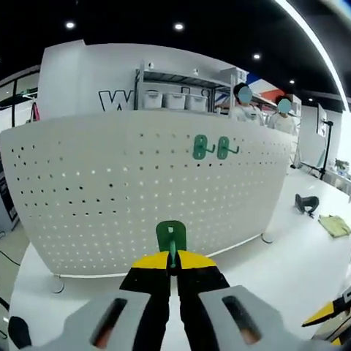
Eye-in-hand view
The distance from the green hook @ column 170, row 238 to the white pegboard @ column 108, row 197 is 16.0 cm.
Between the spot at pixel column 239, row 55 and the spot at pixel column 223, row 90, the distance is 106.9 cm.
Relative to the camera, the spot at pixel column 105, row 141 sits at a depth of 20.8 cm.
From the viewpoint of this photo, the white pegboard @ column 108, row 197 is 23.9 cm away.
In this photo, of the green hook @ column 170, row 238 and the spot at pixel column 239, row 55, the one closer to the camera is the green hook @ column 170, row 238.
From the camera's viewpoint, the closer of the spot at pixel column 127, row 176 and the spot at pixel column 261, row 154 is the spot at pixel column 127, row 176.
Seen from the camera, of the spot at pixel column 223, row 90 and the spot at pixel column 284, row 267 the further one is the spot at pixel column 223, row 90.
